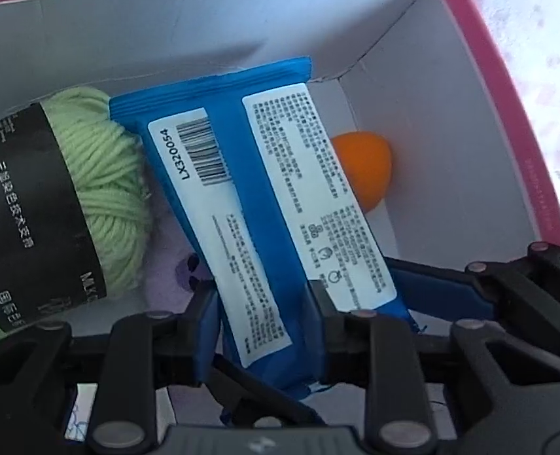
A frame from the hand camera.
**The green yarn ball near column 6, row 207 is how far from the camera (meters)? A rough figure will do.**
~0.13m

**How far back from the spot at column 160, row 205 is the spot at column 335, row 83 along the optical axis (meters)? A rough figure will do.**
~0.08m

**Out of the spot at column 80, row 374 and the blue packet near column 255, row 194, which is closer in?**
the spot at column 80, row 374

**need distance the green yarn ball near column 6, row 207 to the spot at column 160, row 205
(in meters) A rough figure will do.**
~0.06m

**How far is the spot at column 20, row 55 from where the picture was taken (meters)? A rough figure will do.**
~0.15m

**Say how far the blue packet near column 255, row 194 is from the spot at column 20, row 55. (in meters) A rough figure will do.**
~0.10m

